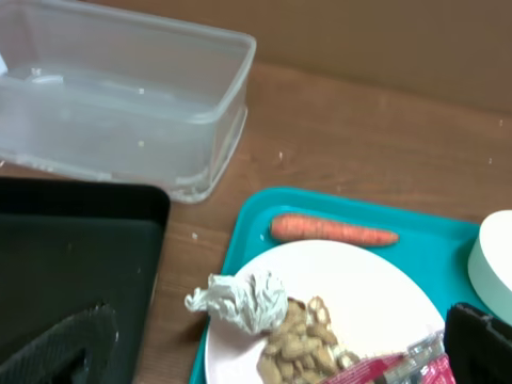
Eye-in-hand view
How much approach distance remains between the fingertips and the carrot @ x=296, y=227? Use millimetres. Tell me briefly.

199mm forward.

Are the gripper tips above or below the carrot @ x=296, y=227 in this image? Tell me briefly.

In the image, the gripper tips are below the carrot @ x=296, y=227.

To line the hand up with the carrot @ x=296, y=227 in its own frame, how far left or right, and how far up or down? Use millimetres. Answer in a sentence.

In the gripper's own frame, pointing the fingers straight at the carrot @ x=296, y=227 calls for a shift of 13mm right and 95mm down.

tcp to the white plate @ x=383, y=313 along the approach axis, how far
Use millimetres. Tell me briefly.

142mm from the fingertips.

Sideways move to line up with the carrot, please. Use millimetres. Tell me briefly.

Looks like 13mm right.

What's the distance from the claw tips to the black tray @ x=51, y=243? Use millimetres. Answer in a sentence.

The fingertips are 283mm from the black tray @ x=51, y=243.

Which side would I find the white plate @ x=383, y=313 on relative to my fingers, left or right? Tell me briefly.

From what I can see, right.

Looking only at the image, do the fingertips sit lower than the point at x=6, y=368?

No.

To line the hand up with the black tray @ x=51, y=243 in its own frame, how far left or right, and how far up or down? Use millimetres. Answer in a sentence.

To line the gripper up with the black tray @ x=51, y=243 in its own frame, it should move 199mm left and 98mm down.

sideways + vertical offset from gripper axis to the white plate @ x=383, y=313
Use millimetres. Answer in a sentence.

The alignment correction needed for the white plate @ x=383, y=313 in gripper coordinates is 84mm right and 143mm down.

